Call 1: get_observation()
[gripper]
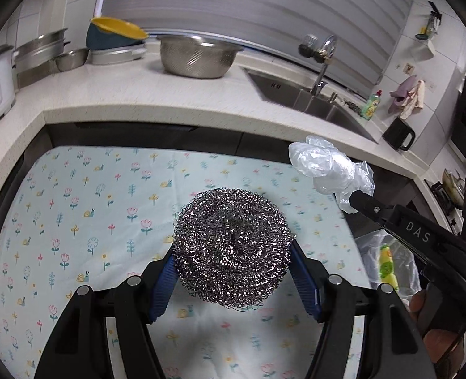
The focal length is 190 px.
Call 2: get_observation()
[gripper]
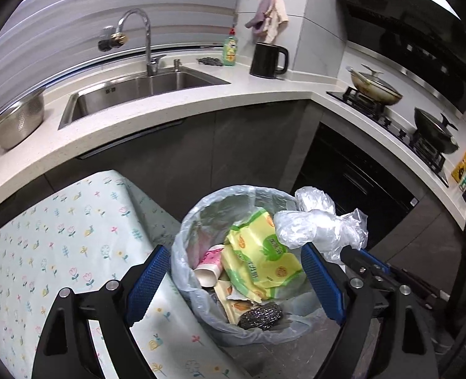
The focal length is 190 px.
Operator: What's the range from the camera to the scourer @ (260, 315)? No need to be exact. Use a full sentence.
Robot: Seen from the camera, the scourer @ (260, 315) lies at a depth of 255 millimetres.
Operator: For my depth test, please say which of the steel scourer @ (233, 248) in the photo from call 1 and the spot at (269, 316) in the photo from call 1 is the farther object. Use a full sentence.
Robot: When the steel scourer @ (233, 248) in the photo from call 1 and the spot at (269, 316) in the photo from call 1 are compared by camera distance, the farther is the spot at (269, 316) in the photo from call 1.
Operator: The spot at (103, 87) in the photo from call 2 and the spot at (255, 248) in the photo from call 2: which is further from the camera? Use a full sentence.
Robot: Of the spot at (103, 87) in the photo from call 2 and the spot at (255, 248) in the photo from call 2, the one with the larger depth is the spot at (103, 87) in the photo from call 2.
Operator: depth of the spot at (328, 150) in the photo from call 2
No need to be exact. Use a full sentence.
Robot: From where the picture was taken, the spot at (328, 150) in the photo from call 2 is about 828 millimetres away.
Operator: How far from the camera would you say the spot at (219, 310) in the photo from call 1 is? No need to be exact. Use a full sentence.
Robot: The depth of the spot at (219, 310) in the photo from call 1 is 193 millimetres.
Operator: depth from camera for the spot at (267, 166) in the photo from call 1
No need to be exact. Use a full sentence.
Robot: The photo places the spot at (267, 166) in the photo from call 1 at a depth of 394 millimetres.
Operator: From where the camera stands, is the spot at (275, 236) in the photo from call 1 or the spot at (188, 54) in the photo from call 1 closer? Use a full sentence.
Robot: In the depth comparison of the spot at (275, 236) in the photo from call 1 and the spot at (188, 54) in the photo from call 1, the closer one is the spot at (275, 236) in the photo from call 1.
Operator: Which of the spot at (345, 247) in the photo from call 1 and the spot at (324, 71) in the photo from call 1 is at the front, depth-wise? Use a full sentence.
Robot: For the spot at (345, 247) in the photo from call 1 versus the spot at (324, 71) in the photo from call 1, closer to the camera is the spot at (345, 247) in the photo from call 1.
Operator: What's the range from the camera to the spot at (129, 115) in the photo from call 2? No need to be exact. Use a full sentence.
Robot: Seen from the camera, the spot at (129, 115) in the photo from call 2 lies at a depth of 374 millimetres.
